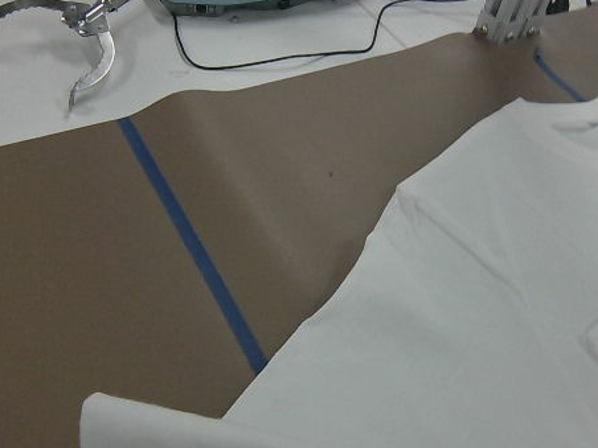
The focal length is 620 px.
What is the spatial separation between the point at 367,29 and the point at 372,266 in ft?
1.621

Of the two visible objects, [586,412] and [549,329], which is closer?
[586,412]

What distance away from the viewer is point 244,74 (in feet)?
2.353

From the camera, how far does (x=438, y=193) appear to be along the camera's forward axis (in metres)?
0.466

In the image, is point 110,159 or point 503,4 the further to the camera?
point 503,4

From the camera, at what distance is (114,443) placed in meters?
0.218

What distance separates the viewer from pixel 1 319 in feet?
1.163

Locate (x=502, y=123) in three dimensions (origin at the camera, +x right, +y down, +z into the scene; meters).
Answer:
(0.177, -0.088, 0.534)

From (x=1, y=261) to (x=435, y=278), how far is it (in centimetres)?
27.5

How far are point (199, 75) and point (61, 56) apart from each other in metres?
0.151

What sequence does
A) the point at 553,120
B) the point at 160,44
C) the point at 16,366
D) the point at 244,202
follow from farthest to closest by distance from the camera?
the point at 160,44
the point at 553,120
the point at 244,202
the point at 16,366

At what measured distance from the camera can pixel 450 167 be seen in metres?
0.489

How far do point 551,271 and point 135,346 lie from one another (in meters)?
0.284

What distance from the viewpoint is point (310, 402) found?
1.121 feet

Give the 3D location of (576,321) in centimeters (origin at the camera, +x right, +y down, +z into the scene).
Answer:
(18.4, 6.5, 40.0)

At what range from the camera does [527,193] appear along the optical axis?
47.8cm

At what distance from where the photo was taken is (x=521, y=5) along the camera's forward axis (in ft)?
1.944

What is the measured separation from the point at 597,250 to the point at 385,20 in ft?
1.631

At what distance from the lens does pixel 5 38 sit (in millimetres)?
701

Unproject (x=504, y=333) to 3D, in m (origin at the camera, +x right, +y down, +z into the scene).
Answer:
(0.132, 0.070, 0.389)

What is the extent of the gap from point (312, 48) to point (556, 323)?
0.491 metres

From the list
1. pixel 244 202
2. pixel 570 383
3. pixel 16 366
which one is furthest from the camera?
pixel 244 202

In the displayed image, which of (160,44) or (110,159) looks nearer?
(110,159)
